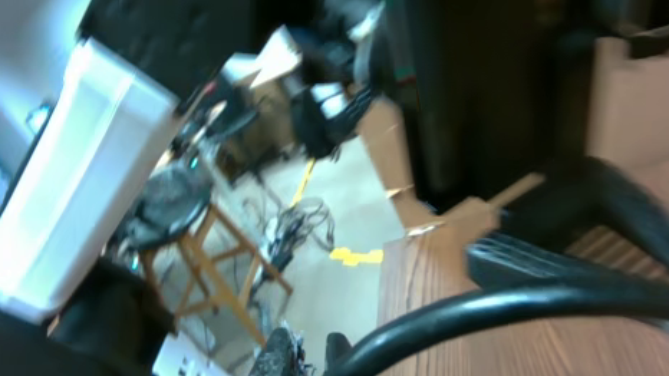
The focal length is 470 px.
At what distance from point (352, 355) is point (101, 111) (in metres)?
0.19

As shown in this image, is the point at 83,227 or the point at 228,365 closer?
the point at 83,227

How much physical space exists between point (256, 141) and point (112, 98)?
418.4cm

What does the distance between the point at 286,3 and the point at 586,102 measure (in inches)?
5.18

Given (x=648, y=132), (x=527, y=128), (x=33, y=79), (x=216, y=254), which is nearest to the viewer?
(x=527, y=128)

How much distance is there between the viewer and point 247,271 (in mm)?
2507

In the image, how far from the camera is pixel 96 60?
202mm

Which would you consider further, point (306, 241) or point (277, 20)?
point (306, 241)

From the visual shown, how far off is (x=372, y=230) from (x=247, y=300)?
782 mm

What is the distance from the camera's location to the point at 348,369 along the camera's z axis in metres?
0.07

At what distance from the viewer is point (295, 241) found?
289.7cm

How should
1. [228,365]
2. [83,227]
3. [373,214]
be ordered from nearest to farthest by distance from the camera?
1. [83,227]
2. [228,365]
3. [373,214]

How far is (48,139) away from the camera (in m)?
0.23

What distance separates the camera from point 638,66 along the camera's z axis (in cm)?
73.2

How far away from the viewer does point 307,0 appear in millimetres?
199

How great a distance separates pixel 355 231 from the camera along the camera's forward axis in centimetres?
269.1

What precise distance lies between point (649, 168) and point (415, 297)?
0.45 m

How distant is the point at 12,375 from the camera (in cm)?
29.1

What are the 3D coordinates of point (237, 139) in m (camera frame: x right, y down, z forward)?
(-0.866, -0.429, 4.130)

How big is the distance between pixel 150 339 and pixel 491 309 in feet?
1.07

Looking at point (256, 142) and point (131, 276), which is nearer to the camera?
point (131, 276)

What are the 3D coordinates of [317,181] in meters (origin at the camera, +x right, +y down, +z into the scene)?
(-0.128, -0.049, 3.522)

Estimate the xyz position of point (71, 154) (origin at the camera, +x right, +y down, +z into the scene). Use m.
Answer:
(-0.133, -0.017, 0.230)
